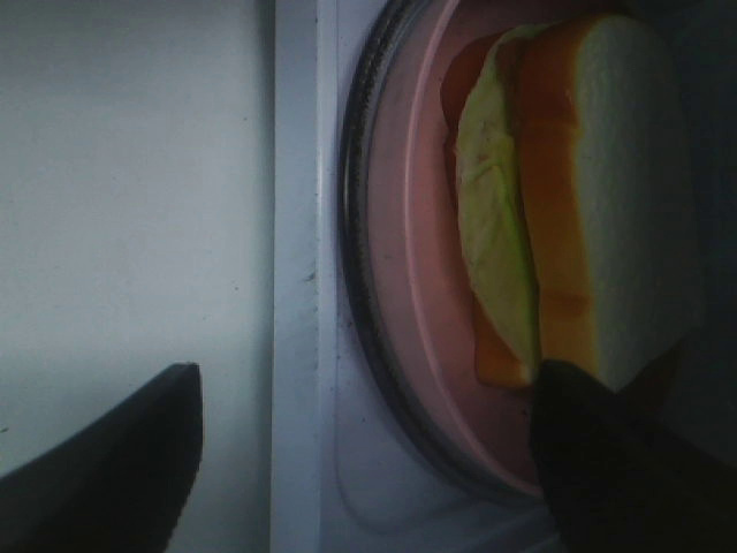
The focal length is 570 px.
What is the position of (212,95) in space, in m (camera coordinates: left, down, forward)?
(0.058, -0.059, 0.214)

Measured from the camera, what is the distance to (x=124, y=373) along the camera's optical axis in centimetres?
19.9

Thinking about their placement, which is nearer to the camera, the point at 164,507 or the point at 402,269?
the point at 164,507

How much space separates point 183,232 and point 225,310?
3.2 centimetres

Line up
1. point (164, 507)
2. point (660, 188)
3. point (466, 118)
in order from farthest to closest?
point (660, 188)
point (466, 118)
point (164, 507)

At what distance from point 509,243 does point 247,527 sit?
0.141 metres

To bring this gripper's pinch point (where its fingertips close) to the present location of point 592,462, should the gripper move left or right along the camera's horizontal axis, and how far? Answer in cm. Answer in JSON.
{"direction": "right", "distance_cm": 3.7}

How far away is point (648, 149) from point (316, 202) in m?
0.123

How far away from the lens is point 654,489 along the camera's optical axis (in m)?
0.077

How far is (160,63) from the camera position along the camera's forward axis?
205 mm

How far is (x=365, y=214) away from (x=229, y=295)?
0.071 metres

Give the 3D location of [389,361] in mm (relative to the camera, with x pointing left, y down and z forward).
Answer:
(-7, 34, 180)

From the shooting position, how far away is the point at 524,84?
7.33 inches

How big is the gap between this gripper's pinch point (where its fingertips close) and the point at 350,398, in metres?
0.073

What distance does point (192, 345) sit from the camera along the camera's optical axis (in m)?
0.209

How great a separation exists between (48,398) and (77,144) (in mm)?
81

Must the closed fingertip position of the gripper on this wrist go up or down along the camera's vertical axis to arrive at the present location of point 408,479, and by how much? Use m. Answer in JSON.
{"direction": "down", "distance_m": 0.049}

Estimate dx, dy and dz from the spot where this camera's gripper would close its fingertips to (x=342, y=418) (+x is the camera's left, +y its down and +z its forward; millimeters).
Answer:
(9, 23, 69)

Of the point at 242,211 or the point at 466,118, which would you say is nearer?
the point at 466,118

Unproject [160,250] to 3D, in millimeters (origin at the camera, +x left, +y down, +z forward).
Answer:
(73, -1, 203)

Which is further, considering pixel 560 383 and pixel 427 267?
pixel 427 267

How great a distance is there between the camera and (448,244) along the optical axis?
20.1cm

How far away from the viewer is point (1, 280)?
0.176m

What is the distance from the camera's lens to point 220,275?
0.698 feet

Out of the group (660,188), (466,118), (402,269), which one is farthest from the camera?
(660,188)

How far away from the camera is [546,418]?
0.114 metres

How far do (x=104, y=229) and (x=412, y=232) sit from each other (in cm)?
10.8
